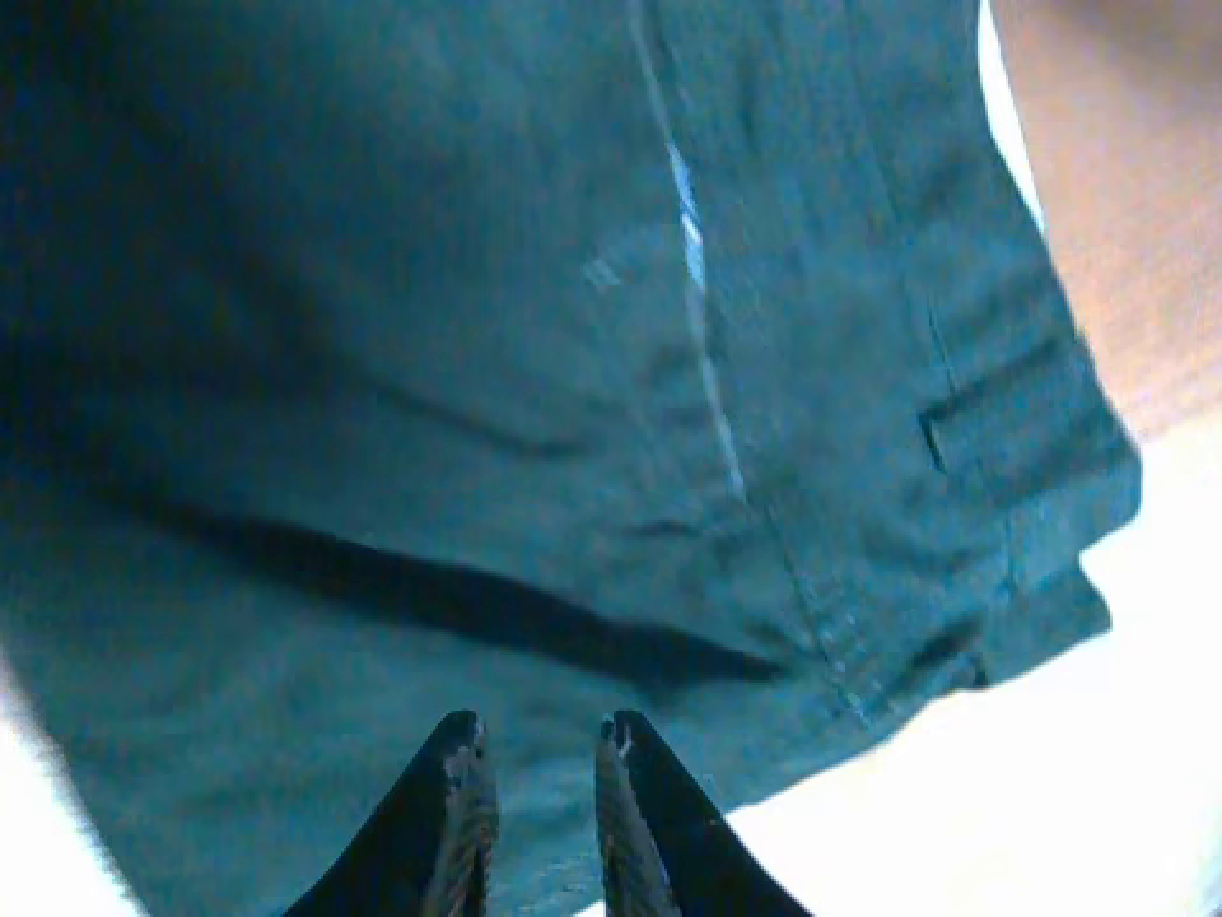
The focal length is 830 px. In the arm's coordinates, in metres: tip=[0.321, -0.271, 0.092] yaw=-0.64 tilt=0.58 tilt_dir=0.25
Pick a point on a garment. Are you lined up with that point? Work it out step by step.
Garment: at (456, 355)
Where the gripper would land: (378, 607)
Error right in the image ≈ 0.016 m
Error up in the image ≈ 0.056 m
Image right, in the arm's axes = (cos(yaw), sin(yaw)) = (cos(-0.64), sin(-0.64)) = (0.802, -0.597)
Image up, in the arm's axes = (-sin(yaw), cos(yaw)) = (0.597, 0.802)
Move = error right * image right + error up * image up = 0.016 * (0.802, -0.597) + 0.056 * (0.597, 0.802) = (0.046, 0.035) m
Goal = tip + move = (0.321, -0.271) + (0.046, 0.035) = (0.367, -0.236) m
Length of the move = sqrt(0.046^2 + 0.035^2) = 0.058 m
Lined up (within 0.02 m)? 0.058 >= 0.02, so no
